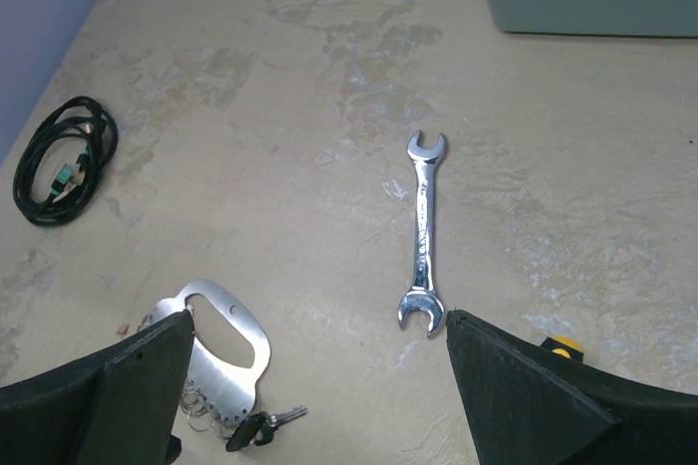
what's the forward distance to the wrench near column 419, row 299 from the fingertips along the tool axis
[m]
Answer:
About 0.106 meters.
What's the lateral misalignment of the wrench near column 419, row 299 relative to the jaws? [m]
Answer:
Right by 0.073 meters.
